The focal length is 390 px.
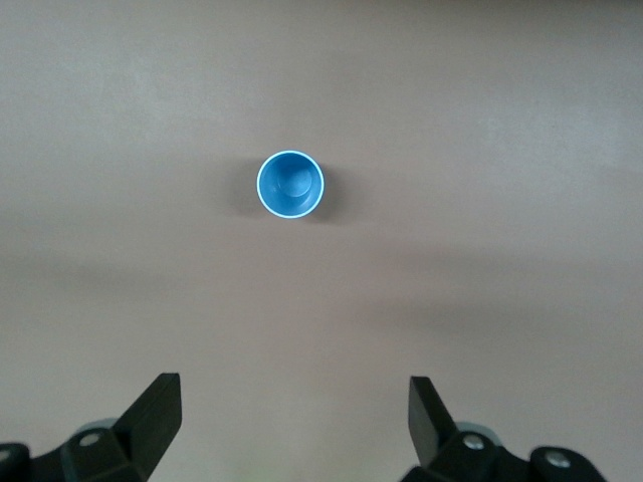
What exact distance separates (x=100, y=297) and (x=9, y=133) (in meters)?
0.26

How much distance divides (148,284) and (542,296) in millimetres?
601

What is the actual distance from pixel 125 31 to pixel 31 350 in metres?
0.49

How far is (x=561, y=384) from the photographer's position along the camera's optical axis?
2.061 feet

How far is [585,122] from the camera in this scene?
542 millimetres

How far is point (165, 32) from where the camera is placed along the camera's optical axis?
0.51 m

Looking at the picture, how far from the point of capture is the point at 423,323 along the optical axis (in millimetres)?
602

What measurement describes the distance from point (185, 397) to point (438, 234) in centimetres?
47.3

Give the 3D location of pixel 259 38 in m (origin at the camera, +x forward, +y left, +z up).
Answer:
(0.512, 0.085, 0.270)

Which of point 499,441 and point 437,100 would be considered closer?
point 437,100

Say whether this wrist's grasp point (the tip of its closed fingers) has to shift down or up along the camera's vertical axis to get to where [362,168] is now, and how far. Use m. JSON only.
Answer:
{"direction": "up", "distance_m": 0.165}

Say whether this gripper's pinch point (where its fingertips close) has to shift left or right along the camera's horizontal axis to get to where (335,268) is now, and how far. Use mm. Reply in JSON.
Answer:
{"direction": "right", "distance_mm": 27}

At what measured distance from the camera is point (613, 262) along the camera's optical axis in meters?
0.59

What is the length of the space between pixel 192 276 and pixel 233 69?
0.981 ft

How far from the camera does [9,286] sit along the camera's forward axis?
0.58 m

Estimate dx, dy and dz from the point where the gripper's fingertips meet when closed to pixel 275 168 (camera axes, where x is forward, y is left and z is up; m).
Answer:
(0.349, 0.053, 0.158)

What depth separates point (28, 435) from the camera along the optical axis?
2.067ft

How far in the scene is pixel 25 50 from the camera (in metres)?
0.51

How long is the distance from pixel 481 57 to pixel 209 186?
1.358 ft

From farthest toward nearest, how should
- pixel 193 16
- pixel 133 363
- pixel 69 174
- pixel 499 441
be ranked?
pixel 499 441 > pixel 133 363 > pixel 69 174 > pixel 193 16

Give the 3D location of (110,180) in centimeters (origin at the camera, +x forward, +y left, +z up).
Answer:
(54.7, 30.3, 8.8)

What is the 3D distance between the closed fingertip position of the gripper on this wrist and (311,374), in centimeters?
47.7

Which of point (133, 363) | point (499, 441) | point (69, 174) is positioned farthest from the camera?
point (499, 441)

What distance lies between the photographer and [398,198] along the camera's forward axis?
1.839ft

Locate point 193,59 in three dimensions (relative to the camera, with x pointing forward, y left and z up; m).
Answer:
(0.516, 0.175, 0.245)

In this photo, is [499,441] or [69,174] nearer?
[69,174]

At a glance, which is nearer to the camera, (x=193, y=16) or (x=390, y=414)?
(x=193, y=16)
